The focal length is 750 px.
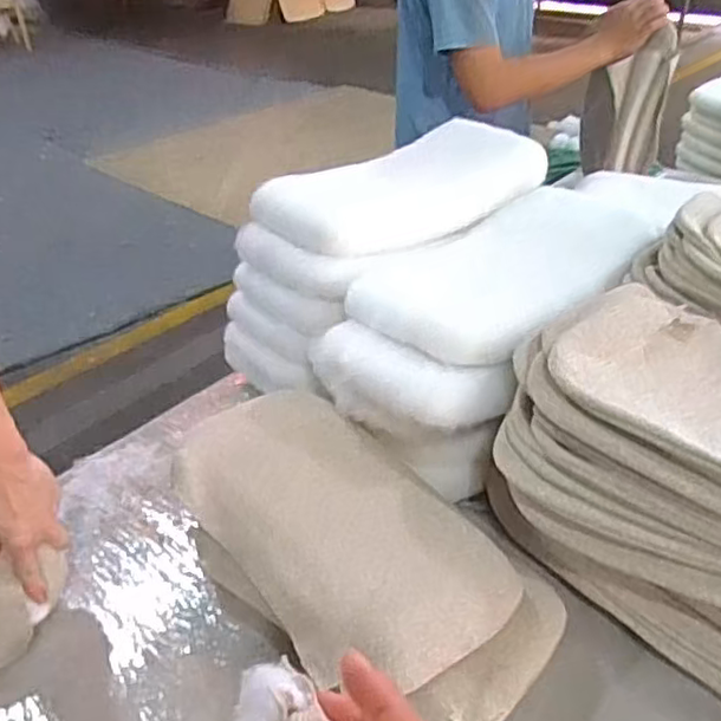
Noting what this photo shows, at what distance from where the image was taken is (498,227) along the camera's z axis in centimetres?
111.5

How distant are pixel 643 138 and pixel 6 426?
130.4 centimetres

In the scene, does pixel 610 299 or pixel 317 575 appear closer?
pixel 317 575

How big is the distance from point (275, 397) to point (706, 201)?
2.113 feet

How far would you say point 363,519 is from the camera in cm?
82.9

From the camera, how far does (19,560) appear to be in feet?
2.75

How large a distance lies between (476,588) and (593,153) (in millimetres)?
1202

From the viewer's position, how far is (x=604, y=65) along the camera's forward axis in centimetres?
146.8

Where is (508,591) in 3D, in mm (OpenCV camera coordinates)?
(150, 234, 761)

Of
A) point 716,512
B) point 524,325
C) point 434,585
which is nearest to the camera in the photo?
point 716,512

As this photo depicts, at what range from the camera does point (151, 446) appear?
1123 mm

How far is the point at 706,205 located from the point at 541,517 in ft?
1.70

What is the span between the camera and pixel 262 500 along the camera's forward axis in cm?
86.5

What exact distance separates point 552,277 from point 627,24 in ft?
2.36

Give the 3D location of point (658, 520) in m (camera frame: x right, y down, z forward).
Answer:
(0.277, 0.148, 0.697)

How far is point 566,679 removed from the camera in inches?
30.58

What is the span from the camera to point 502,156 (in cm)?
122.9

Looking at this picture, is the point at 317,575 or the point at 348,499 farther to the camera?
the point at 348,499

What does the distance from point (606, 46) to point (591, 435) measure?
40.11 inches

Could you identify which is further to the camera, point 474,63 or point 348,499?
point 474,63

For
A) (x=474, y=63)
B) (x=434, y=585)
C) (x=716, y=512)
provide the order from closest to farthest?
1. (x=716, y=512)
2. (x=434, y=585)
3. (x=474, y=63)

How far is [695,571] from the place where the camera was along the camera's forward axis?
689 mm

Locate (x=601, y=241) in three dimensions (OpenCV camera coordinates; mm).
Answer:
(350, -173, 1094)
